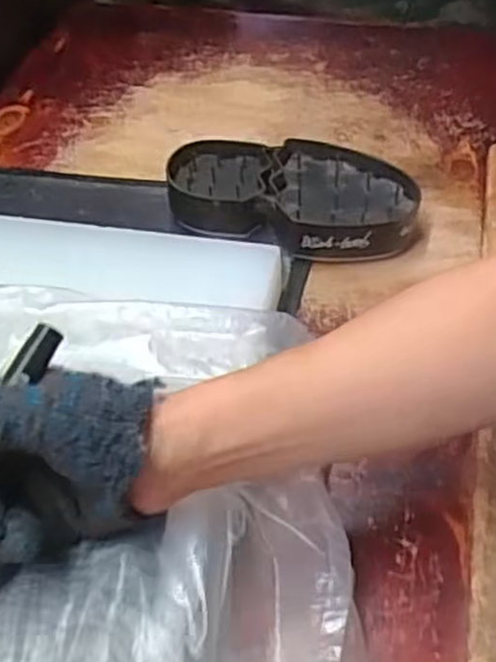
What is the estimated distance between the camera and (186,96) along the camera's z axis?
759 millimetres

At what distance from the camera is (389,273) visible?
0.579m

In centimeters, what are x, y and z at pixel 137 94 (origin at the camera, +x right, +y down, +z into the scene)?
(-11.0, -23.7, 76.4)

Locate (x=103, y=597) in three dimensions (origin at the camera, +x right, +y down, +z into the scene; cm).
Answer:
(-6.7, 12.4, 37.7)

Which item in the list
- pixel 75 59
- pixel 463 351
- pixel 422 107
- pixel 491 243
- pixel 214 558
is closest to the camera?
pixel 463 351

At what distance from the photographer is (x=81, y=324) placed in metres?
0.460

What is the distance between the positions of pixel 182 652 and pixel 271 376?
0.128 meters

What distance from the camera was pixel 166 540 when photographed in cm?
39.3

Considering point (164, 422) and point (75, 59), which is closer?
point (164, 422)

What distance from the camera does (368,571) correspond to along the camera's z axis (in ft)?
1.429

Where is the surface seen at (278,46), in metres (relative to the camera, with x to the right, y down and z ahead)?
(0.033, -0.313, 0.821)

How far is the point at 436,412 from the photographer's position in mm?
362

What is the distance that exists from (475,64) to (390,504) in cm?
51.1

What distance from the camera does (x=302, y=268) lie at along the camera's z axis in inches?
23.14

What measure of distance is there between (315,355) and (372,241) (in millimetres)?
221

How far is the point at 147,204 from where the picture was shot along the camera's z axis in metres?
0.638

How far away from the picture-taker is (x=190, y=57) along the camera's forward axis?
0.807 metres

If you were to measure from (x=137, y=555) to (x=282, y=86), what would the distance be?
530 mm

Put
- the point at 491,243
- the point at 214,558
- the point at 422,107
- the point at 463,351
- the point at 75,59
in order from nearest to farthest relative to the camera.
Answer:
the point at 463,351 → the point at 214,558 → the point at 491,243 → the point at 422,107 → the point at 75,59

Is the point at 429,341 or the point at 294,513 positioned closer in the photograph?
the point at 429,341

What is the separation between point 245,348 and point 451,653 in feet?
0.645
